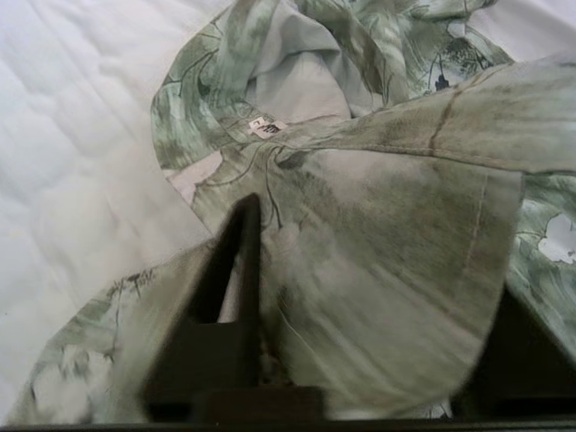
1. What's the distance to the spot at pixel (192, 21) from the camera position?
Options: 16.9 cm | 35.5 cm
35.5 cm
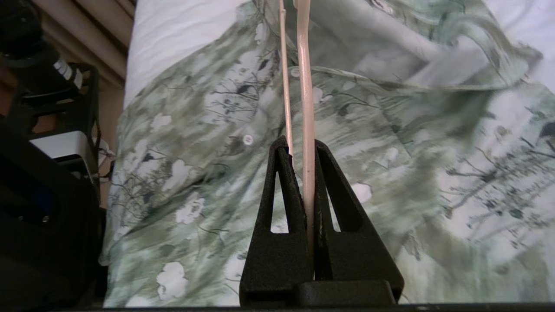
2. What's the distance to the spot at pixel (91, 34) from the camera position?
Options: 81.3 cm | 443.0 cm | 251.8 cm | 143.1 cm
143.1 cm
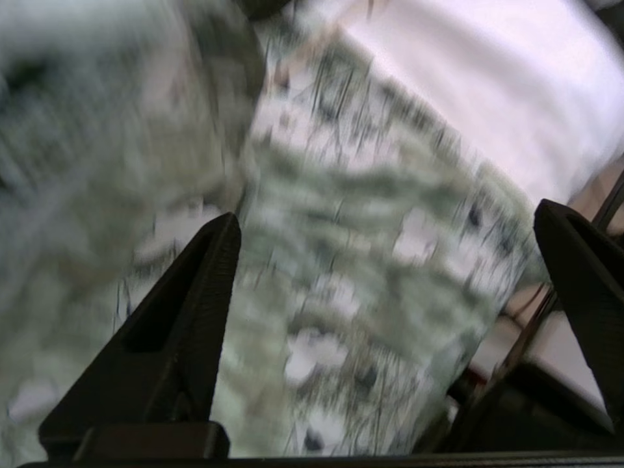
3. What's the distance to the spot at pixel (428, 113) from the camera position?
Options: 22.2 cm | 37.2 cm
37.2 cm
